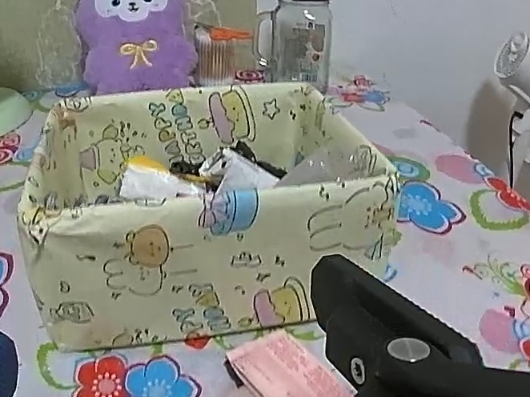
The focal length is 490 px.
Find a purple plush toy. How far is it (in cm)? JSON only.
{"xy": [130, 9], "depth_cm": 56.1}
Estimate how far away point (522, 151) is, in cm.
72.0
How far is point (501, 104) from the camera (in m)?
0.85
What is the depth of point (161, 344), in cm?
27.7
